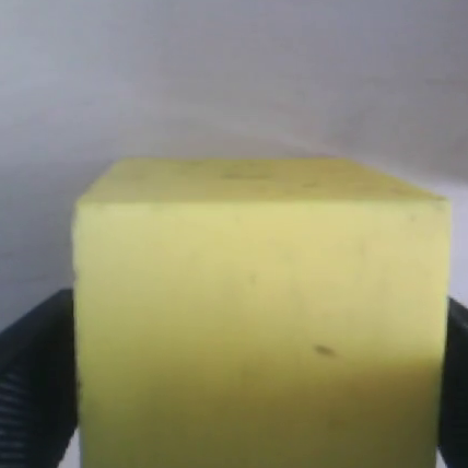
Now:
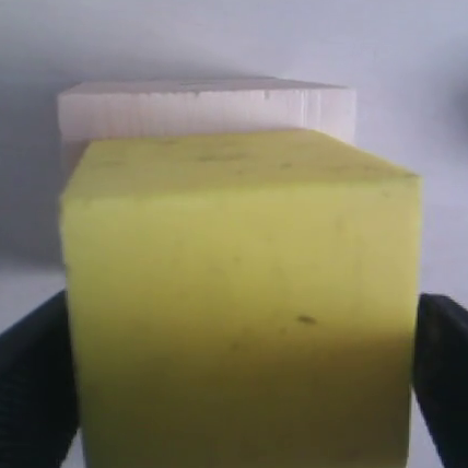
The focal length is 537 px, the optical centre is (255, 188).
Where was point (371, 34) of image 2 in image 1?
out of view
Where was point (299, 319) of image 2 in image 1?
moved
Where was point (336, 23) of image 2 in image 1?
out of view
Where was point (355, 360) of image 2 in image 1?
moved
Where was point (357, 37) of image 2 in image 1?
out of view
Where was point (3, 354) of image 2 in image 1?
on the gripper
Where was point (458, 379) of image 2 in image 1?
on the gripper
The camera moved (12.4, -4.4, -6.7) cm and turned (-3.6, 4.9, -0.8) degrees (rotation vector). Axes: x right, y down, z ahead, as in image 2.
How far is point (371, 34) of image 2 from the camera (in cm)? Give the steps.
In image 1: out of view, so can't triangulate
Estimated depth ~ 22.6 cm
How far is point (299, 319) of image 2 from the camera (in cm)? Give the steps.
In image 1: it moved, so can't triangulate
Estimated depth ~ 9.2 cm
